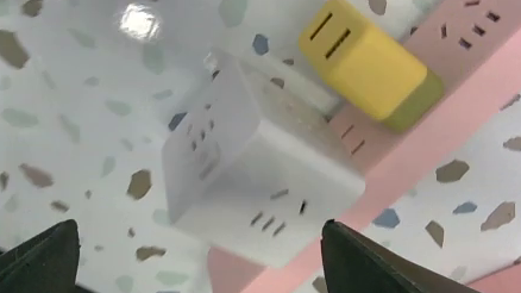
### Would you agree or disagree that, from the camera's view, the pink power strip seen at [498, 30] is not on the gripper's left?
agree

### A vertical partition drawn in the image halfway between the yellow plug seen at [353, 56] and the pink power strip seen at [498, 30] splits the picture in two. Which part holds the pink power strip seen at [498, 30]: left or right?
right

### Sharing only one half of the picture, right or left, which half would mostly leave out the yellow plug seen at [353, 56]?
left

